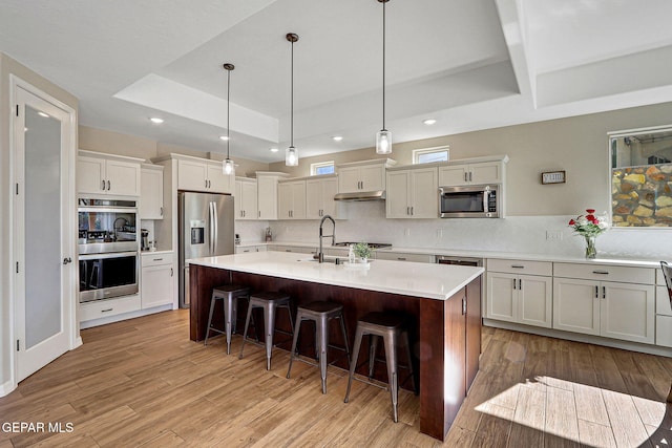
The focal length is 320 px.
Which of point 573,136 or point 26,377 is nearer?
point 26,377

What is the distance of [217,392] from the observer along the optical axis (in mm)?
2434

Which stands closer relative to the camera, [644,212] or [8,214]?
[8,214]

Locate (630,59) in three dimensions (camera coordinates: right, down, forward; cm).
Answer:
(281, -158, 302)

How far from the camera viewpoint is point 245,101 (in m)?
4.35

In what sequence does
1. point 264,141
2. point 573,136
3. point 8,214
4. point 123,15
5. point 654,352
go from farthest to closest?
1. point 264,141
2. point 573,136
3. point 654,352
4. point 8,214
5. point 123,15

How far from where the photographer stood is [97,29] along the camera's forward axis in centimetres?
224

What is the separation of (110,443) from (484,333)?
363 centimetres

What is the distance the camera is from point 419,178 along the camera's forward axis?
184 inches

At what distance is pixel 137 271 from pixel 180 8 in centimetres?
350

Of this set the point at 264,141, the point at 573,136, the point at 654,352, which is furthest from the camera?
the point at 264,141

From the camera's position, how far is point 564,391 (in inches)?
95.9

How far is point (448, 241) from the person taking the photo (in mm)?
4719

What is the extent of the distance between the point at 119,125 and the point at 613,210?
20.6 feet

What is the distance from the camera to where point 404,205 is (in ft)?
15.8

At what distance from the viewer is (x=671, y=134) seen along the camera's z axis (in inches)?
135

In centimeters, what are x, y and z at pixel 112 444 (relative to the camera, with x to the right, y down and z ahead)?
(-132, 130, 187)

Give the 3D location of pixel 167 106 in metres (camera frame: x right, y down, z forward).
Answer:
(-1.98, -1.38, 3.72)

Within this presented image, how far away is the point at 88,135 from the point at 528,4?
5246mm

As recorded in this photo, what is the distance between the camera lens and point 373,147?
5469mm

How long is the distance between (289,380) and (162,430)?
3.09ft

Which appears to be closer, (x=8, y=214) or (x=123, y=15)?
(x=123, y=15)

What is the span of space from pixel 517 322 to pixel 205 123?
459 cm
